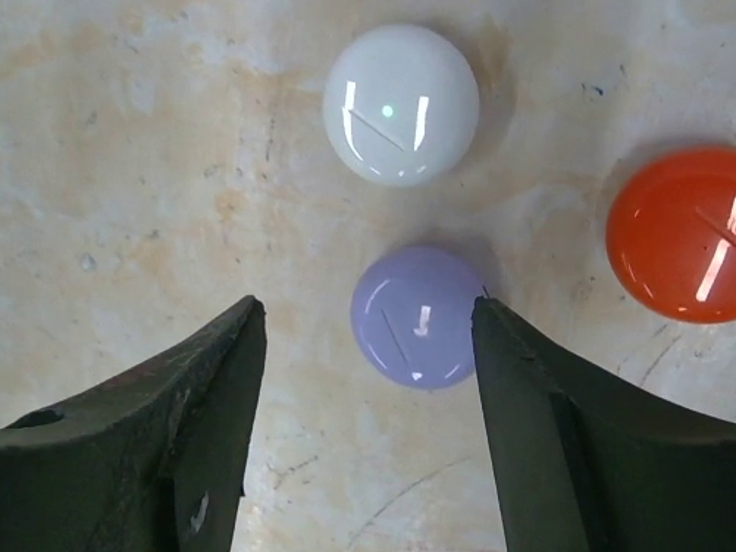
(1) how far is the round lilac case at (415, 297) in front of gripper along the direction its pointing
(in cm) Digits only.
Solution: 2.1
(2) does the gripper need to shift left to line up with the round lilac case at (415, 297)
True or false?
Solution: false
